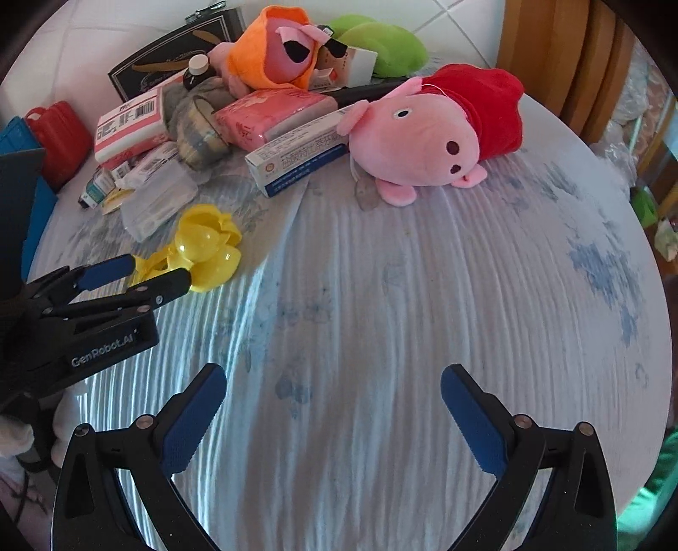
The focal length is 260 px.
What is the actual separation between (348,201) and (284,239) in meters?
0.059

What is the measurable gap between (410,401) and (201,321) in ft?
0.493

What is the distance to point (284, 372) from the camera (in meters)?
0.151

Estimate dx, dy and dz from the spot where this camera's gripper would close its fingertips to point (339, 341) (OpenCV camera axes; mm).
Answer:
(2, -5, 27)

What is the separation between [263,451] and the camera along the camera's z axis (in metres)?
0.131

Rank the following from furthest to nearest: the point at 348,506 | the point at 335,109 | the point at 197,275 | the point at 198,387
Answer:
the point at 335,109 > the point at 197,275 > the point at 348,506 > the point at 198,387

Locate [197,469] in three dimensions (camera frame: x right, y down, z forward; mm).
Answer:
(-91, 121, 127)

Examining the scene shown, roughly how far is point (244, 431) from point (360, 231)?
15.8cm

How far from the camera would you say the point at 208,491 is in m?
0.120

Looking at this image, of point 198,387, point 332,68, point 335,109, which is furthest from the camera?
point 332,68

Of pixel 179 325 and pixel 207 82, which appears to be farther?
pixel 207 82

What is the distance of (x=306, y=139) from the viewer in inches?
7.24

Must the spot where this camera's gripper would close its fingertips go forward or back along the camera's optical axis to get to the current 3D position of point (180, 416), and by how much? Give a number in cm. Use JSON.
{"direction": "back", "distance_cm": 6.1}

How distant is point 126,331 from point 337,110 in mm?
236

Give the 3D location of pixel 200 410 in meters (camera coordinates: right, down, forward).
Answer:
(-0.050, 0.046, 0.081)

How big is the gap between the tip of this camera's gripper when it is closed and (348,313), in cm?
4.0

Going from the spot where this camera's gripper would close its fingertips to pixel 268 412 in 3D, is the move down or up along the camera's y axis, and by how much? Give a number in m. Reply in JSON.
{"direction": "down", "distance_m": 0.038}

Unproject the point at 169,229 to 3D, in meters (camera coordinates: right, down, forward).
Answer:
(-0.162, -0.058, 0.217)

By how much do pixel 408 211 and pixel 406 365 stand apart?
0.116 metres

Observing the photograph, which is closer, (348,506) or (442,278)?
(348,506)

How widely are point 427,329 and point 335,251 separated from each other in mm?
82

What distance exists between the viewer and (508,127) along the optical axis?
0.158 meters

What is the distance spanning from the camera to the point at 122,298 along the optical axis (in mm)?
101

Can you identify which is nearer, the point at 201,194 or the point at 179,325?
the point at 179,325

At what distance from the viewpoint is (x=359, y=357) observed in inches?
5.92

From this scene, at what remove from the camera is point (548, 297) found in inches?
5.84

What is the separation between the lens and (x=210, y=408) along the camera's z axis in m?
0.089
